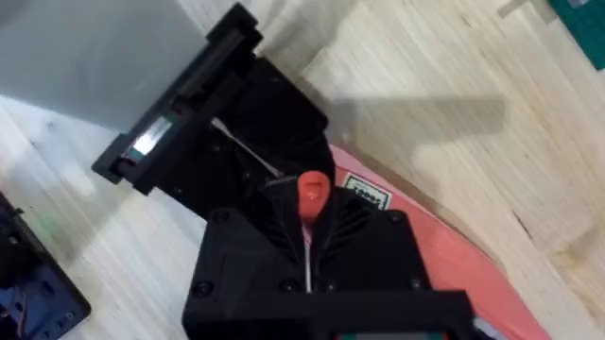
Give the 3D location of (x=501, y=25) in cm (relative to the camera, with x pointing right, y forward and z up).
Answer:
(15.3, 27.1, 11.0)

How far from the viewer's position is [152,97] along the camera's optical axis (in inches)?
6.02

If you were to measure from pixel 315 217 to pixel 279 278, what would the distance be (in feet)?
0.17

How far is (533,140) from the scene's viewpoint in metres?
0.28

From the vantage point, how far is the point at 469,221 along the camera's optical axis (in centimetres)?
29.3

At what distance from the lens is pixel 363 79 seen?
288 mm

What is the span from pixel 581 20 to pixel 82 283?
49.5cm

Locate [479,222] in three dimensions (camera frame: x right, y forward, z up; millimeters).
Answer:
(146, 292, -48)

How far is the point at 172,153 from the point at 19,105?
27.1 centimetres

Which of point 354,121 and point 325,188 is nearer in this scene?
point 325,188

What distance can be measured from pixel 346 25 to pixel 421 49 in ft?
0.21

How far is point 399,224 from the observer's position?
6.32 inches

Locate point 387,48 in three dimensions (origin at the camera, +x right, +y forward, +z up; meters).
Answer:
(0.066, 0.283, 0.096)

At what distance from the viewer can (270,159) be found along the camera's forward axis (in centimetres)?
19.1

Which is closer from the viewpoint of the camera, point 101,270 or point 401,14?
point 401,14

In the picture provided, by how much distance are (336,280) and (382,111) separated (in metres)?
0.19

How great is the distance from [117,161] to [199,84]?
2.14 inches

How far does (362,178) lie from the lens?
23.1 centimetres

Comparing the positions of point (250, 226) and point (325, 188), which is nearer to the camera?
point (250, 226)

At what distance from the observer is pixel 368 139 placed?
29.4 cm

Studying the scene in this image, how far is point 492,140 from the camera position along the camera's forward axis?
0.28 meters

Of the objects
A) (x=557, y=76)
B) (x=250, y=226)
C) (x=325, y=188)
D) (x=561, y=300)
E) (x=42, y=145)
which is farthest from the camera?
(x=42, y=145)

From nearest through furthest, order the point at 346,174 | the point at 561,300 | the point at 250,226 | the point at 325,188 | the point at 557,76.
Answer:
1. the point at 250,226
2. the point at 325,188
3. the point at 346,174
4. the point at 557,76
5. the point at 561,300
